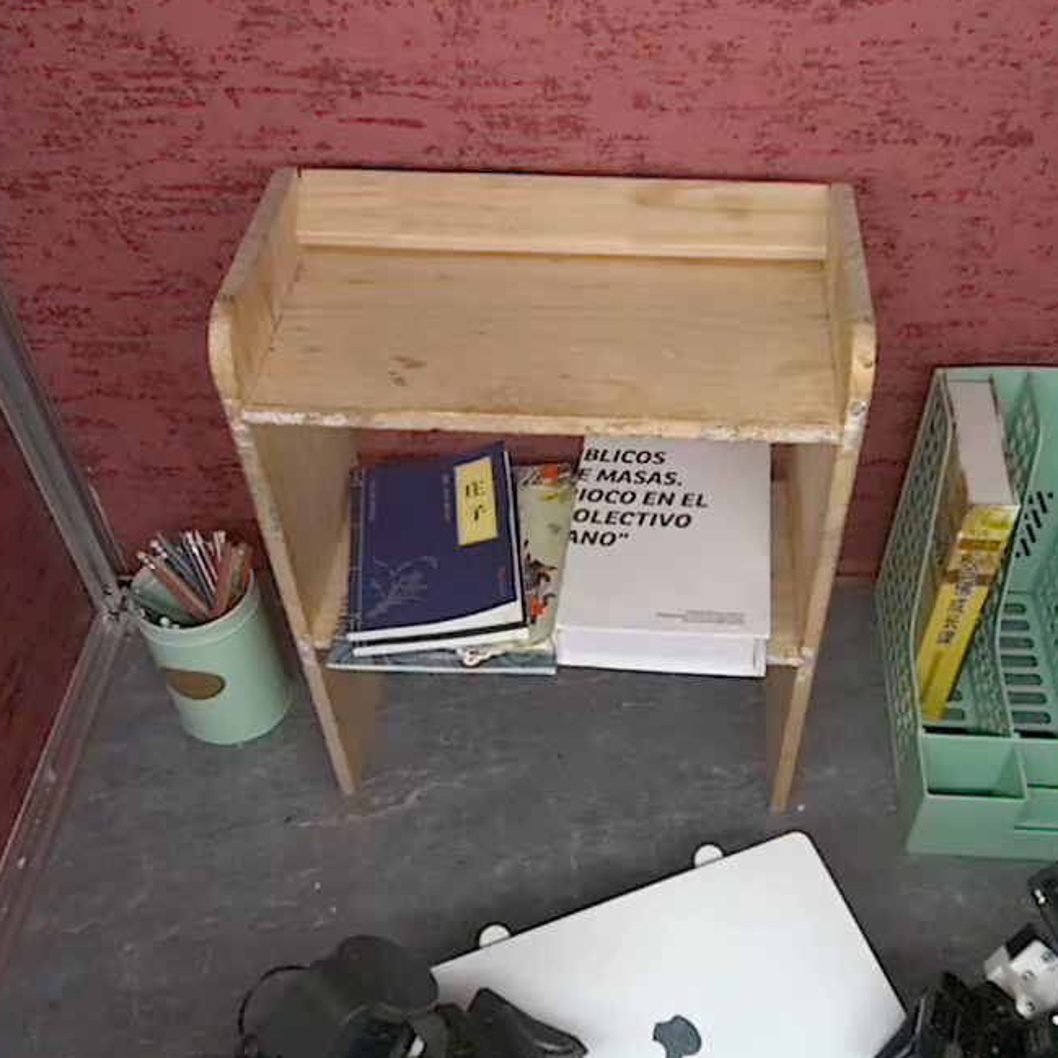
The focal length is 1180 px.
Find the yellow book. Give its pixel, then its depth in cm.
(944, 657), 104.8 cm
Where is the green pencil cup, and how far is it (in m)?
(240, 695), 1.066 m
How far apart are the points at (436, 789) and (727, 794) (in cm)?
26.4
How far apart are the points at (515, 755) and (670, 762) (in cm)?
14.4
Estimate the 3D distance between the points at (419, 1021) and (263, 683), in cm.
56.5
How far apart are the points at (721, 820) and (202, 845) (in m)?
0.457
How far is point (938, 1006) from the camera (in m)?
0.730
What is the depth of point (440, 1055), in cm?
65.9
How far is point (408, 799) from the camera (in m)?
1.064
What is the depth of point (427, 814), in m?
1.055
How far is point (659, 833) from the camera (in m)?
1.042
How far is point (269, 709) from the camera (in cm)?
109.3
